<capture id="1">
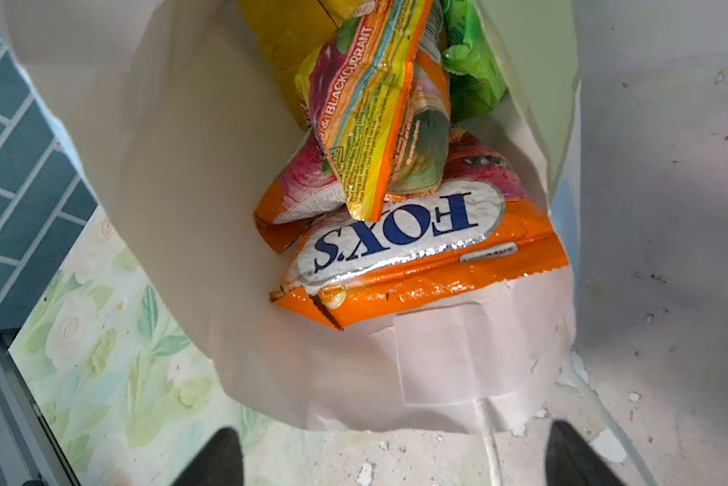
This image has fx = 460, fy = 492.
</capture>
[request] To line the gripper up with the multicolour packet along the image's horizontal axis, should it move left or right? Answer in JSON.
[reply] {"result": "right"}
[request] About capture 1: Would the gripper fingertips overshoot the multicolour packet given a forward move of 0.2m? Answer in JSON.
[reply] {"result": true}
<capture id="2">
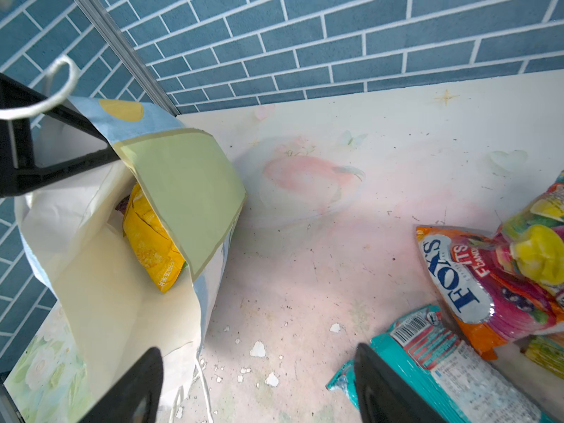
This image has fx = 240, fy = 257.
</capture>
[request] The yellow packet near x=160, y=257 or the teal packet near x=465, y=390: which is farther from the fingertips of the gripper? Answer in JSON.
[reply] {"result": "yellow packet"}
